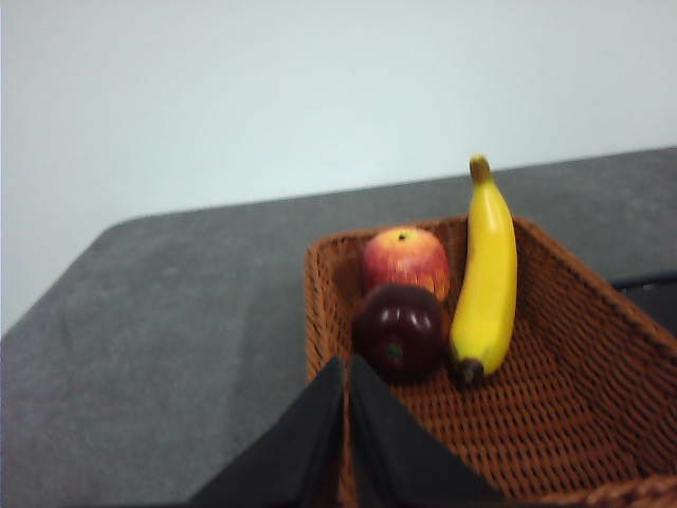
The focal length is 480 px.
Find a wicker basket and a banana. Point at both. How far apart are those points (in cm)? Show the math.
Wicker basket: at (572, 423), depth ≈ 28.1 cm
Banana: at (480, 332), depth ≈ 30.2 cm
Gap across the image ≈ 6.8 cm
Depth gap = 30.2 − 28.1 = 2.1 cm
Distance = √(gap across the image² + depth gap²) = √(6.8² + 2.1²) = 7.1 cm
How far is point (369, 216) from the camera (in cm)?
63.3
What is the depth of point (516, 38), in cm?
67.1
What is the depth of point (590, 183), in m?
0.654
